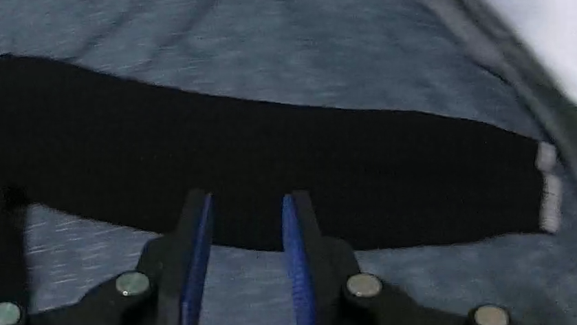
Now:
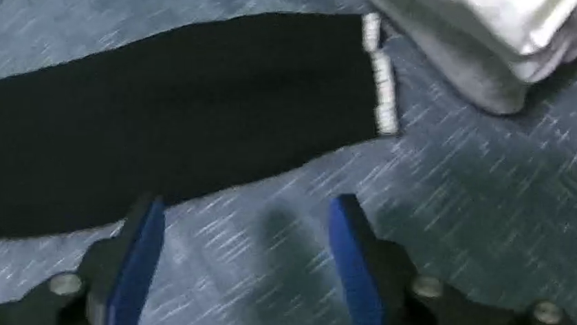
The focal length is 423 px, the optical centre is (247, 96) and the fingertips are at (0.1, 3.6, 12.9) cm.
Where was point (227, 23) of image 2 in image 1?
[442, 121]
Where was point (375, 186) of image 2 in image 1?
[528, 266]
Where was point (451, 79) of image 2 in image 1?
out of view
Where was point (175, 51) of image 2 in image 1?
[396, 128]
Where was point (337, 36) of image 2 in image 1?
[522, 152]
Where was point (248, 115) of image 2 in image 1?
[449, 195]
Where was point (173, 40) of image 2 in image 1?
[393, 120]
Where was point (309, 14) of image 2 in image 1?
[506, 131]
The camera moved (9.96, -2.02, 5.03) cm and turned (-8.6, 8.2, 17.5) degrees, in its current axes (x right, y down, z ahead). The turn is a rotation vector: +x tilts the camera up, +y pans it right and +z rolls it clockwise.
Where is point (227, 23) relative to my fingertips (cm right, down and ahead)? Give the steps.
Same point in image 1: (442, 121)
Lens distortion: too large to triangulate
Depth ≈ 23.7 cm
Right of the camera = (x - centre x) × depth / focal length = (227 - 247) × 23.7 / 423 = -1.1 cm
Down from the camera = (y - centre y) × depth / focal length = (23 - 96) × 23.7 / 423 = -4.1 cm
From the fingertips = (right, down, depth) - fingertips = (-1.1, -4.1, 23.7) - (0.1, 3.6, 12.9) = (-1.2, -7.7, 10.8) cm
If I closed now, would that point be between the fingertips? no
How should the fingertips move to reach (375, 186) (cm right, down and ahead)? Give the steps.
Same point in image 1: (528, 266)
Lens distortion: too large to triangulate
Depth ≈ 17.6 cm
Right of the camera ≈ 5.6 cm
Down from the camera ≈ 3.9 cm
From the fingertips = (right, down, depth) - fingertips = (5.6, 3.9, 17.6) - (0.1, 3.6, 12.9) = (5.5, 0.3, 4.7) cm
If I closed now, would that point be between the fingertips? no
